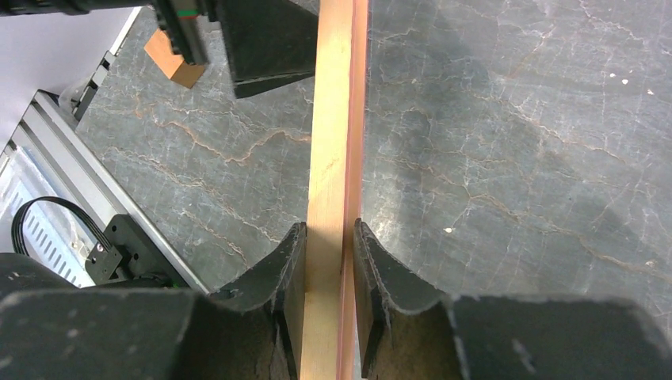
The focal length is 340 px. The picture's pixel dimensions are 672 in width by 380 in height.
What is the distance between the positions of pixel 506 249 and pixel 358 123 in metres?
0.130

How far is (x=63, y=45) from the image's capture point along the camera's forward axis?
1.286ft

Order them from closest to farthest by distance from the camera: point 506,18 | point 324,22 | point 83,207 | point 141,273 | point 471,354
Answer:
point 471,354
point 324,22
point 506,18
point 141,273
point 83,207

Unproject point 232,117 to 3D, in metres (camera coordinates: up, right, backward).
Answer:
(0.064, -0.088, -0.296)

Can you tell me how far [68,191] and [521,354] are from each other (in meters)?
0.453

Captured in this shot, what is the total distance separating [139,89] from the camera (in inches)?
13.48

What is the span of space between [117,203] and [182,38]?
0.255m

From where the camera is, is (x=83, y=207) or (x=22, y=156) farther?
(x=22, y=156)

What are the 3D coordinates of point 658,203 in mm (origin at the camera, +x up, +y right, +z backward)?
(-7, 178, -186)

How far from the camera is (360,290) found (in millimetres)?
115

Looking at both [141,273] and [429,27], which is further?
[141,273]

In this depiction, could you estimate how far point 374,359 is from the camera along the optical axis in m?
0.080

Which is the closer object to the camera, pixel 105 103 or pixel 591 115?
pixel 591 115

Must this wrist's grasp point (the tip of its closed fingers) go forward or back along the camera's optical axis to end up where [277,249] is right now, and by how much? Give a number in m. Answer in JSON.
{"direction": "back", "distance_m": 0.042}

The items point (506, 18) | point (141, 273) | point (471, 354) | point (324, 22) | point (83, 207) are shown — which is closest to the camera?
point (471, 354)

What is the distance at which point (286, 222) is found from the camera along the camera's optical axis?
268 millimetres

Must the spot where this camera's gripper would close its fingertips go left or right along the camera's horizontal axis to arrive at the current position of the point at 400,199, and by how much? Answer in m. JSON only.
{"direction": "right", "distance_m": 0.048}

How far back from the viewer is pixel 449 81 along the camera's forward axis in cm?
23.3

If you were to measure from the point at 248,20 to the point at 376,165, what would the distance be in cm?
12.3

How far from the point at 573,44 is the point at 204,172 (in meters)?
0.288

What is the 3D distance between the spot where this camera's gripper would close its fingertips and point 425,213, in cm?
10.3

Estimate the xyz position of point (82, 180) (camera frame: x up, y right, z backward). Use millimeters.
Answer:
(11, -267, -360)

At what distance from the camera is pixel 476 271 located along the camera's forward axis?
0.216 metres

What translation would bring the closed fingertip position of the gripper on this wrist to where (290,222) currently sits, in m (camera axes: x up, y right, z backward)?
(-0.007, -0.033, -0.117)

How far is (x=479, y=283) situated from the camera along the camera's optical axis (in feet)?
0.704

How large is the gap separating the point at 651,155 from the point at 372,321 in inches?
8.10

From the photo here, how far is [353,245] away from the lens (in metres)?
0.143
